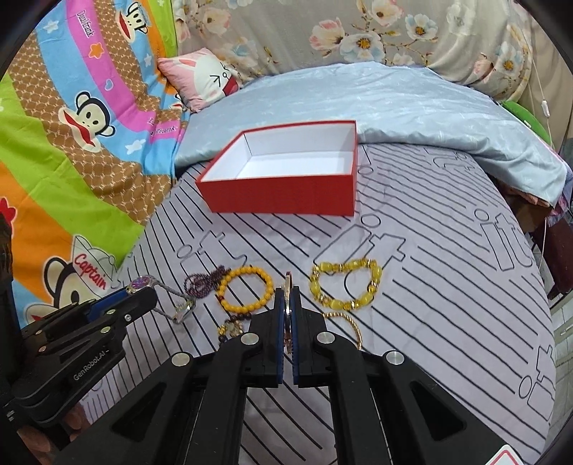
| depth of the folded pale blue blanket @ column 394, row 107 | 44 centimeters |
| depth of the gold charm @ column 231, row 326 | 22 centimeters |
| depth of the point at column 117, row 308 | 12 centimeters |
| depth of the point at column 440, row 103 | 45 centimeters |
